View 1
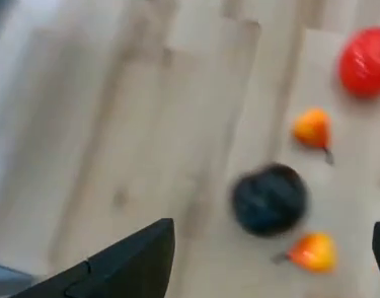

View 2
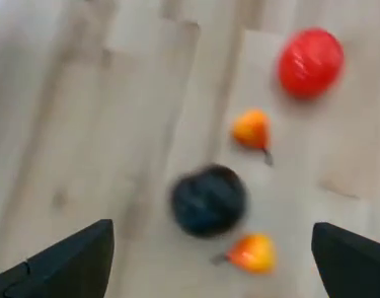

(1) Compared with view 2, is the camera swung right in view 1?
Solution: no
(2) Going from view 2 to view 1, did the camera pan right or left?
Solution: left
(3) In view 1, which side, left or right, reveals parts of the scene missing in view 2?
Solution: left
